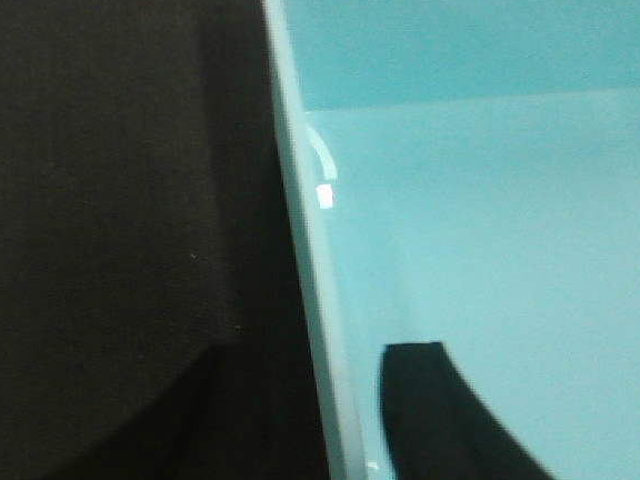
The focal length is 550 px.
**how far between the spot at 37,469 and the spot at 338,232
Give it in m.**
0.139 meters

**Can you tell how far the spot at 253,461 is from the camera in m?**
0.078 meters

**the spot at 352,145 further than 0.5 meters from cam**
no

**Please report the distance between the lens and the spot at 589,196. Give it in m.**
0.245 meters

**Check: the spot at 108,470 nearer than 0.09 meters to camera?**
yes

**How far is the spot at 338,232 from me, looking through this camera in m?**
0.232 meters

